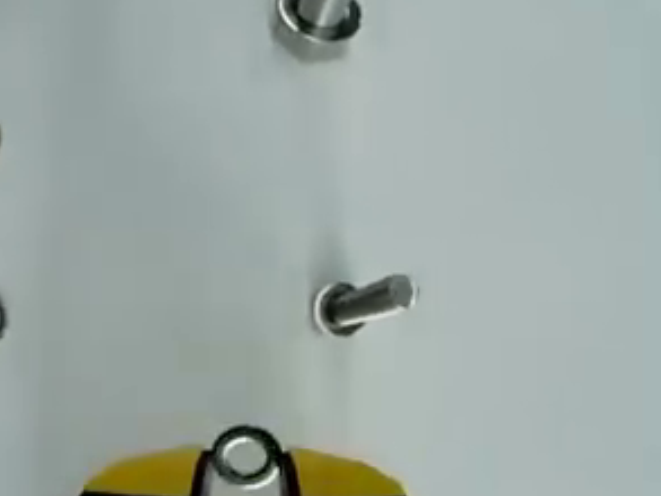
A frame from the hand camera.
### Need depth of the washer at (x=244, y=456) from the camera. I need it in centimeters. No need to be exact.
13cm

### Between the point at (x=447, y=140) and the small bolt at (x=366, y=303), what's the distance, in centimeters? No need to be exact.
10cm

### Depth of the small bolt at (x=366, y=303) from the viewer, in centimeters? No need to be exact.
14cm

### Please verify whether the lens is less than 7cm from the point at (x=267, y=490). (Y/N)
N

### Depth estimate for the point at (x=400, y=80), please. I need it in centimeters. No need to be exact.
20cm

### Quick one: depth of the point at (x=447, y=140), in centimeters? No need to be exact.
20cm

